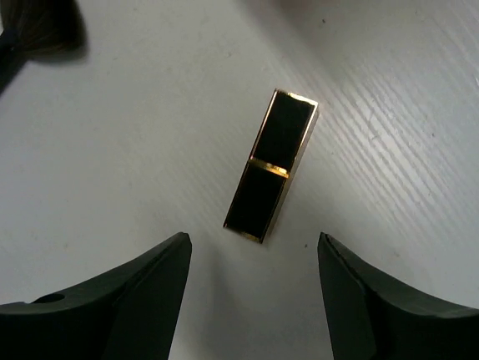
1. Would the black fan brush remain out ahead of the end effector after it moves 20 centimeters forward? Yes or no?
no
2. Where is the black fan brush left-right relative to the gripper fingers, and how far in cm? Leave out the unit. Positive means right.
-12.5
